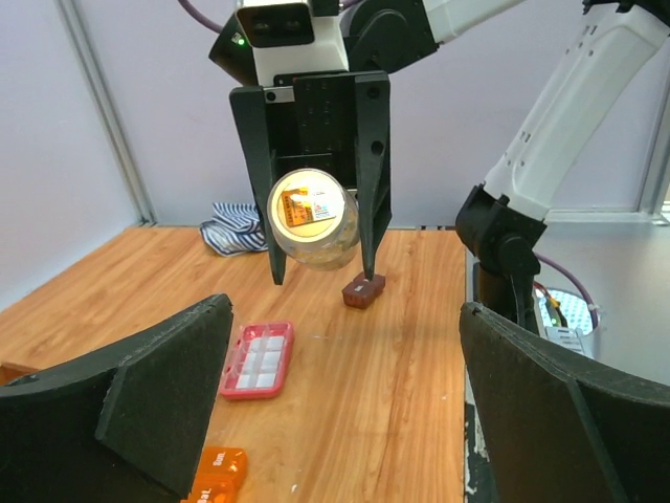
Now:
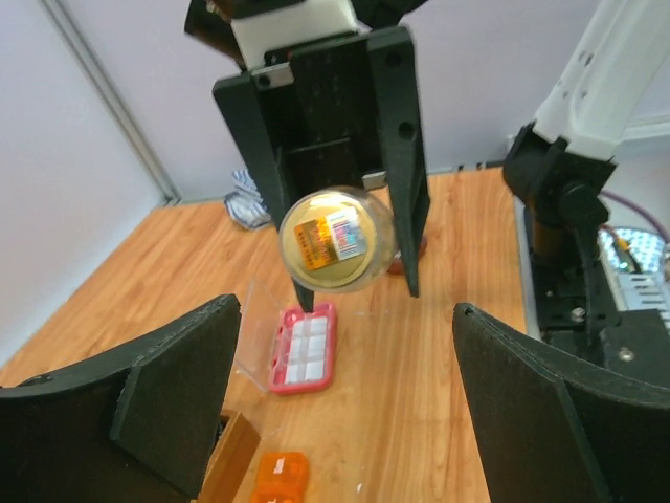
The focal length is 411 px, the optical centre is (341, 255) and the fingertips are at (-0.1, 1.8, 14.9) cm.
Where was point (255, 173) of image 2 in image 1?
[252, 165]
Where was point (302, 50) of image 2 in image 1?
[304, 77]
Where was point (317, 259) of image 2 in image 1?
[296, 218]
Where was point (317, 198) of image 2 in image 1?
[302, 173]
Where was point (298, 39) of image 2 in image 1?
[302, 70]
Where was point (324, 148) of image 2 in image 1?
[309, 158]
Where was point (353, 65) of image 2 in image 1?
[342, 94]
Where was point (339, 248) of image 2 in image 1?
[315, 211]
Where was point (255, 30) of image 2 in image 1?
[270, 58]
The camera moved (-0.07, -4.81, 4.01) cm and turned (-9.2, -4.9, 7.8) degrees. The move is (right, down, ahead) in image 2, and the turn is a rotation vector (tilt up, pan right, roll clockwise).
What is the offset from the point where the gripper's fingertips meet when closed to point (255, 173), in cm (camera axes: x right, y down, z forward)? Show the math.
In image 1: (252, 165)
Lens distortion: small
Without the rotation = (252, 165) rotated by (9.2, 4.9, -7.8) degrees = (269, 106)
Parallax in y = 106 − 173 = -67 px
Pixels from centre = 106 − 255 = -149 px
Depth = (focal length × move down − pixels from centre × move ahead) ÷ parallax = (411 × (-4.81) − (-149) × 4.01) ÷ (-67) = (-1976.91 − (-597.49)) ÷ (-67) = -1379.42 ÷ (-67) = 20.6 cm
Right of the camera = (x − centre x) × depth ÷ focal length = (255 − 341) × 20.6 ÷ 411 = -4.3 cm
Down from the camera = (y − centre y) × depth ÷ focal length = (173 − 255) × 20.6 ÷ 411 = -4.1 cm
Offset = (right, down, depth) − fingertips = (-4.3, -4.1, 20.6) − (-0.1, 1.8, 14.9) = (-4.2, -5.9, 5.7) cm
Between the fingers? no
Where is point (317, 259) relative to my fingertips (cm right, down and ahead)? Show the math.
In image 1: (296, 218)
Lens distortion: small
Without the rotation = (296, 218) rotated by (9.2, 4.9, -7.8) degrees = (321, 155)
Parallax in y = 155 − 259 = -104 px
Pixels from centre = 155 − 255 = -100 px
Depth = (focal length × move down − pixels from centre × move ahead) ÷ parallax = (411 × (-4.81) − (-100) × 4.01) ÷ (-104) = (-1976.91 − (-401)) ÷ (-104) = -1575.91 ÷ (-104) = 15.2 cm
Right of the camera = (x − centre x) × depth ÷ focal length = (317 − 341) × 15.2 ÷ 411 = -0.9 cm
Down from the camera = (y − centre y) × depth ÷ focal length = (259 − 255) × 15.2 ÷ 411 = 0.1 cm
Offset = (right, down, depth) − fingertips = (-0.9, 0.1, 15.2) − (-0.1, 1.8, 14.9) = (-0.8, -1.7, 0.3) cm
Between the fingers? maybe
